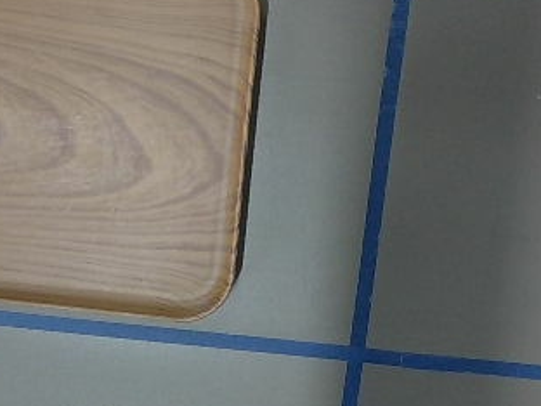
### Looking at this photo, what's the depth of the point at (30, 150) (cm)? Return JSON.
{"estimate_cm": 49.0}

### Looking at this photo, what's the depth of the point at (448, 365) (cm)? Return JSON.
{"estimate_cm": 51.8}

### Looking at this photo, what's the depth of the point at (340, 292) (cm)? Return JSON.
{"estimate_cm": 50.8}

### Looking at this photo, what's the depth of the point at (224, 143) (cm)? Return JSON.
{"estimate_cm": 48.4}

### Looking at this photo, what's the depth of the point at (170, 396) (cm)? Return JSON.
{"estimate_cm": 53.1}

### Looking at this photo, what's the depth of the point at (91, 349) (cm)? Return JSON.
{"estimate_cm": 52.4}

